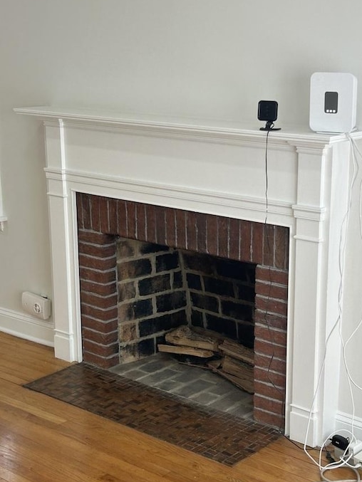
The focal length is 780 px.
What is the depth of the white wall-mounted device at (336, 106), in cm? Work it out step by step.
Opposite edges: (333, 72), (333, 134)
Real span ≈ 21.7 cm
Span in the image = 134 − 72 = 62 px
Distance = focal length × real span / span in the image = 780 × 21.7 / 62 = 273.0 cm
